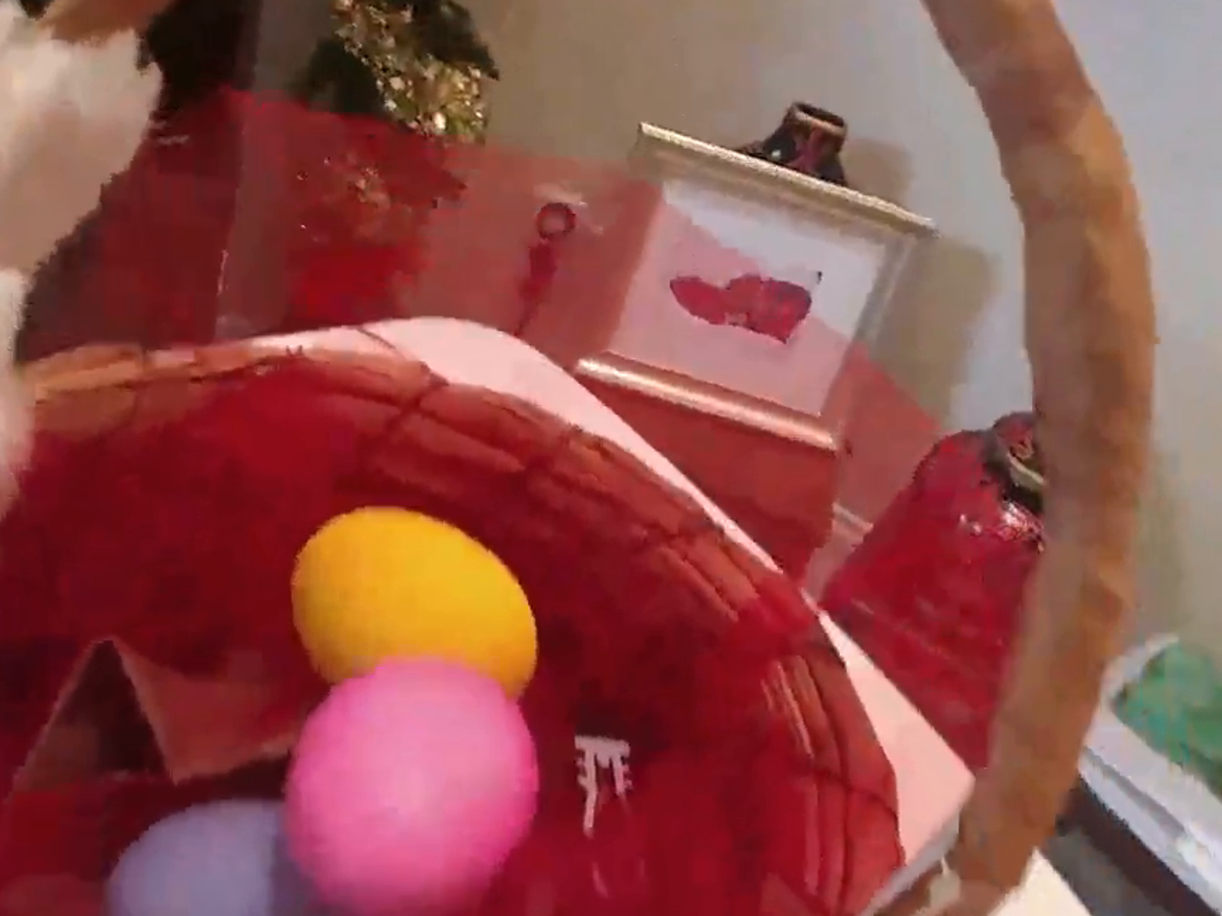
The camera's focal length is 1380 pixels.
Question: The pink egg seen at (409, 768) — how wide is it in reality, in meters?
Answer: 0.039 m

Question: Which is farther out, the pink egg seen at (409, 768) or the yellow egg seen at (384, 582)?
Answer: the yellow egg

